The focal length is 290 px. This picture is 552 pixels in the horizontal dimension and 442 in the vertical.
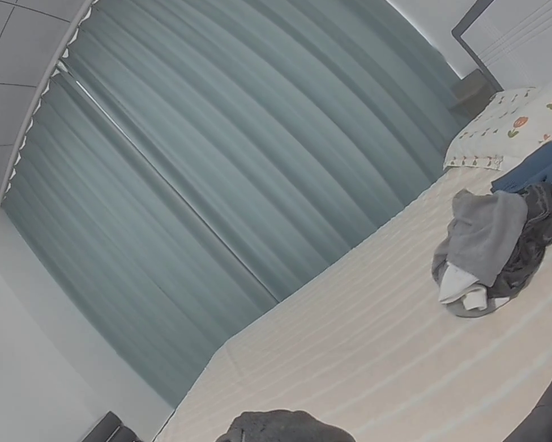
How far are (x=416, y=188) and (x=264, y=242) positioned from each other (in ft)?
3.14

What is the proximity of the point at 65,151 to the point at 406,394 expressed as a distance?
2670mm

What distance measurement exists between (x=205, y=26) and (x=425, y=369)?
79.99 inches

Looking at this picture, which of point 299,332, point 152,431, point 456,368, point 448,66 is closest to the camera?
point 456,368

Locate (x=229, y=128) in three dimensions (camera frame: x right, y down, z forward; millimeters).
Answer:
(-276, -563, 1771)

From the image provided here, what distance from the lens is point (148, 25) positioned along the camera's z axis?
1.74m

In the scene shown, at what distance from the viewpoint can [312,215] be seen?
176.8 cm

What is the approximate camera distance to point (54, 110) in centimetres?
200.3

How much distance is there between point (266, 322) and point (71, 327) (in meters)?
2.02

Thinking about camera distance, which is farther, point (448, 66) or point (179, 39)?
point (179, 39)

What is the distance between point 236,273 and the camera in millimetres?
1936

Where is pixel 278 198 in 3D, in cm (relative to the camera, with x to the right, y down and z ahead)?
(1.5, -13.5, 179.2)

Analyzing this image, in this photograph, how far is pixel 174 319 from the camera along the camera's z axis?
83.73 inches

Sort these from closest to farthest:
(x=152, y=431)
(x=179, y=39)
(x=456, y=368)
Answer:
(x=456, y=368) < (x=179, y=39) < (x=152, y=431)

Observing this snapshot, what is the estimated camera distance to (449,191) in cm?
102.0

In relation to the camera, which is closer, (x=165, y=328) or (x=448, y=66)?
(x=448, y=66)

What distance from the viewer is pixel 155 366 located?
2.27m

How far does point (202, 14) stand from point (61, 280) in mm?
2514

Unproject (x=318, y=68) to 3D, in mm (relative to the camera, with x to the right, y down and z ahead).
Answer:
(246, -859, 1611)

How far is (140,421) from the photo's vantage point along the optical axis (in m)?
2.02

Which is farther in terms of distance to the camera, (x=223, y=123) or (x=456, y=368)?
(x=223, y=123)

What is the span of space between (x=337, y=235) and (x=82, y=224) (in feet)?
6.58

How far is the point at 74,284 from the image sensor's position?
2.30 meters
